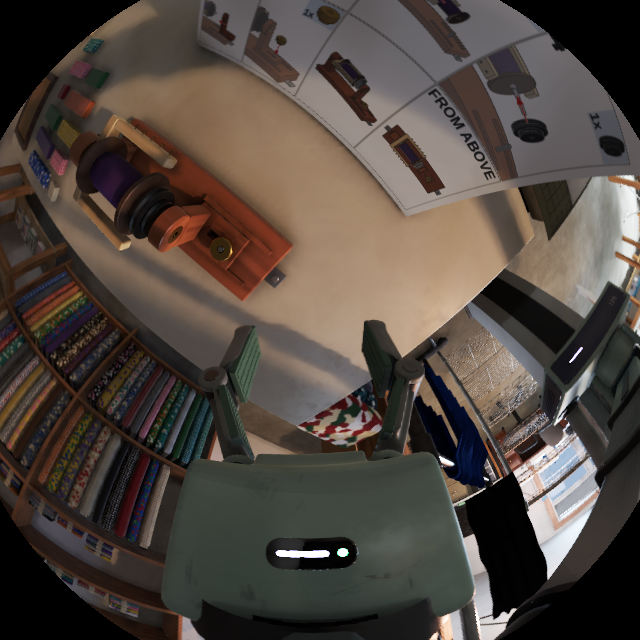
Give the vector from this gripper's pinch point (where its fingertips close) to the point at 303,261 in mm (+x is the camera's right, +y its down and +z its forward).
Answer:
(-16, -93, 147)

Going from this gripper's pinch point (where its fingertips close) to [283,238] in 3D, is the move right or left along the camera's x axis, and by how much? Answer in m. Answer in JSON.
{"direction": "left", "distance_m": 0.038}

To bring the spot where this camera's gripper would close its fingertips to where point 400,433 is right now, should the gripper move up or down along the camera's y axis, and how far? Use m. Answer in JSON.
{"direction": "down", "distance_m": 0.027}

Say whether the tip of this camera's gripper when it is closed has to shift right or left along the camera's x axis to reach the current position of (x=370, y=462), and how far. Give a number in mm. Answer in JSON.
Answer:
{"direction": "right", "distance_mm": 19}

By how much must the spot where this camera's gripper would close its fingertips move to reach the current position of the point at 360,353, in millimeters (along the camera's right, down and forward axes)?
(73, 39, 226)

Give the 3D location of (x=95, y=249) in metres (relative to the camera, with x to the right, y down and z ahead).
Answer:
(-0.407, -0.128, 0.237)

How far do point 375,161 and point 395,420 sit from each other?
0.841 ft

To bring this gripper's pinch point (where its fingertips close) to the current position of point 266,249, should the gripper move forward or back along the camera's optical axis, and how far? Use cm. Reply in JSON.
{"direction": "forward", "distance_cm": 11.1}

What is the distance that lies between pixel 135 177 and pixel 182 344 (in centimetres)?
28.9

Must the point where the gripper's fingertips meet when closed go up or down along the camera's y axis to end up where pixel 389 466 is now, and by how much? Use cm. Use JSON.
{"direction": "down", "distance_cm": 2.1}

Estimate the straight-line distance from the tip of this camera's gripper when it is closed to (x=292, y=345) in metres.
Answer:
0.217

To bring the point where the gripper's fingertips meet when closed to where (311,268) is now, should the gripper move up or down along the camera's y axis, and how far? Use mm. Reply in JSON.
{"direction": "up", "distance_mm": 85}

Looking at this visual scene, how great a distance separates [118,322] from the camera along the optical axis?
3.753ft

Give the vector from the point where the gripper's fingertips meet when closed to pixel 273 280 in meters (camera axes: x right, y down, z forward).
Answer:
(-0.056, -0.069, 0.151)

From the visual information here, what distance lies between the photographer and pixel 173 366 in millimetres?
1450

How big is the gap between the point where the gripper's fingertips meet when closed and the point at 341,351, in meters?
0.228

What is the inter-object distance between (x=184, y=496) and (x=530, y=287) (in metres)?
1.120

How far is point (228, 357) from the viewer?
0.353 ft

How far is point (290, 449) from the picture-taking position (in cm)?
205.7

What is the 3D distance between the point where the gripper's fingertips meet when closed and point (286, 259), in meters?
0.178
